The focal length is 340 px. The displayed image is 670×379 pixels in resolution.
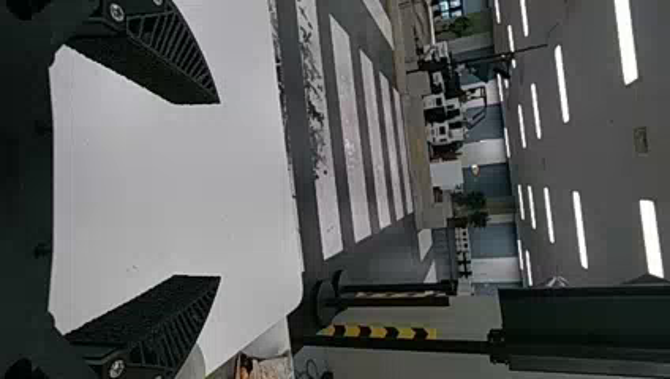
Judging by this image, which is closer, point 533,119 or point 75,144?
point 75,144

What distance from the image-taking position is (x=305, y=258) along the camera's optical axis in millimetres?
2348

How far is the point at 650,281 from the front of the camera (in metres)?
1.44

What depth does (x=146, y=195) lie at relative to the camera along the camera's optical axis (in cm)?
41.5

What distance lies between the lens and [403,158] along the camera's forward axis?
607.0cm

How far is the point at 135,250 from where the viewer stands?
1.290ft

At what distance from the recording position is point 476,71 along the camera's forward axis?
6.17m

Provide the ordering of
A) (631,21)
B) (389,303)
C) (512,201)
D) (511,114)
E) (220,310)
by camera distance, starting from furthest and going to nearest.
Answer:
(512,201)
(511,114)
(631,21)
(389,303)
(220,310)

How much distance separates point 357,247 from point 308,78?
1641 mm

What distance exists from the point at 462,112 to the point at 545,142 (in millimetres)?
2762

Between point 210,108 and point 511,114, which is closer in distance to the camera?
point 210,108

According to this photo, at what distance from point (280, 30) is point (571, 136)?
5175 millimetres

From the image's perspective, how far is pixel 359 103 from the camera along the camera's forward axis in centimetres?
394.1

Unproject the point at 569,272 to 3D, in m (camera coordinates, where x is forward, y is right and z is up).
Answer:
(6.449, 4.343, -1.602)

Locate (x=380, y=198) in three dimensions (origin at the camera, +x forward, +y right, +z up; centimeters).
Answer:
(432.1, 49.7, -12.7)

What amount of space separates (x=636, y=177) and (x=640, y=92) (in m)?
0.87

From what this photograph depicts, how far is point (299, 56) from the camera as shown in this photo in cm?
260.7

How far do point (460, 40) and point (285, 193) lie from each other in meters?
15.26

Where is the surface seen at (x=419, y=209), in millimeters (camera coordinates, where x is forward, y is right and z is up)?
(6648, 1530, -411)

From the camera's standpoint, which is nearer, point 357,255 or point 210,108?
point 210,108

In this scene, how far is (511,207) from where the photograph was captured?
13.22m

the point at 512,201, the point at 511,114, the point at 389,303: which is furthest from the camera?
the point at 512,201

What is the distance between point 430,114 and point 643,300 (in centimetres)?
826.5
